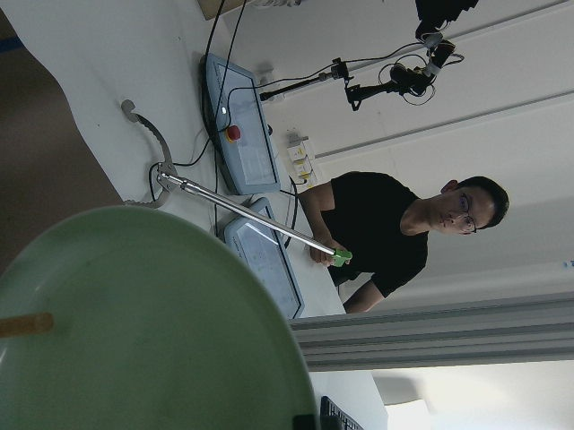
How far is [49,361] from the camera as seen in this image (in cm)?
20.6

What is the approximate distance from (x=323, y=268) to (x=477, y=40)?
1.478m

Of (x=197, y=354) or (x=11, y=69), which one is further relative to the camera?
(x=11, y=69)

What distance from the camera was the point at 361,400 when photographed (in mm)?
1392

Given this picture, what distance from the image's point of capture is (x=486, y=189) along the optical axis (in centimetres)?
140.8

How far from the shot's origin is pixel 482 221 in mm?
1403

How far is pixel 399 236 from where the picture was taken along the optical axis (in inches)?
60.20

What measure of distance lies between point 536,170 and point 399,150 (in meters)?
0.736

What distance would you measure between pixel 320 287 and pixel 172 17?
80.4 centimetres

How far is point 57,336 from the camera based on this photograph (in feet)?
0.680

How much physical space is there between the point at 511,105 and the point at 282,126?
122.4 cm

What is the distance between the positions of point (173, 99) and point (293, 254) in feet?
1.696

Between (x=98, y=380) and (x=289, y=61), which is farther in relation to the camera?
(x=289, y=61)

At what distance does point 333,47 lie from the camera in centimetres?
217.6

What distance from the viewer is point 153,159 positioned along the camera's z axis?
671mm

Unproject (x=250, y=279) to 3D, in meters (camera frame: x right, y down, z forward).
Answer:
(-0.016, 0.028, 0.184)

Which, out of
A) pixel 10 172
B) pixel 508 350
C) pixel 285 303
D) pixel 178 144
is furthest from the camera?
pixel 285 303

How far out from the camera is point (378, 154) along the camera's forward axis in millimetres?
2441

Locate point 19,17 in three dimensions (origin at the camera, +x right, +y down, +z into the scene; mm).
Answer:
(-320, -239, 494)

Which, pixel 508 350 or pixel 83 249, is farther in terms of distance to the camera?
pixel 508 350

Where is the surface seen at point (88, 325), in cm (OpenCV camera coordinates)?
(-9.8, 5.4, 20.6)

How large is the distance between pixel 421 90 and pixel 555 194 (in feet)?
5.961

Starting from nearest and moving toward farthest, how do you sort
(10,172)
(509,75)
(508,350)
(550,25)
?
(10,172), (508,350), (550,25), (509,75)
